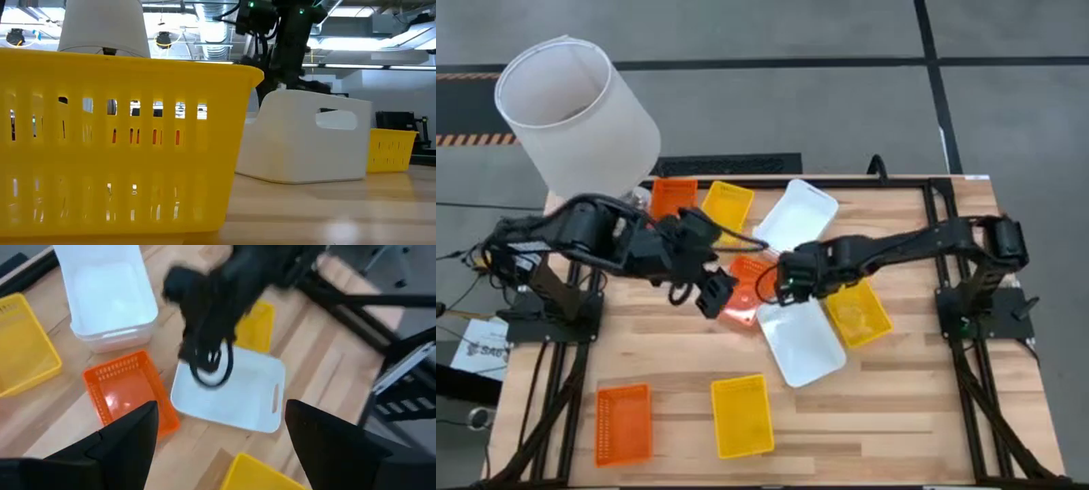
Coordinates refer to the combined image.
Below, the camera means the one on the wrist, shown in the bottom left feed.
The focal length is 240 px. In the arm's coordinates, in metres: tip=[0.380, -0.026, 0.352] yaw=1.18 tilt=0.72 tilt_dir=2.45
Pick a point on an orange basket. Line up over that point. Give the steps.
Orange basket: pixel (126, 394)
Where the gripper would land: (156, 443)
Error right in the image ~ -0.061 m
Error up in the image ~ 0.087 m
Image right, in the arm's axes = (cos(yaw), sin(yaw)) = (cos(1.18), sin(1.18)) = (0.381, 0.925)
Image up, in the arm's axes = (-sin(yaw), cos(yaw)) = (-0.925, 0.381)
Move = error right * image right + error up * image up = -0.061 * (0.381, 0.925) + 0.087 * (-0.925, 0.381) = (-0.104, -0.023) m
Goal = tip + move = (0.380, -0.026) + (-0.104, -0.023) = (0.276, -0.049) m
Distance to move = sqrt((-0.104)**2 + (-0.023)**2) = 0.107 m
Lined up before the move (within 0.02 m)? 0.107 >= 0.02, so no
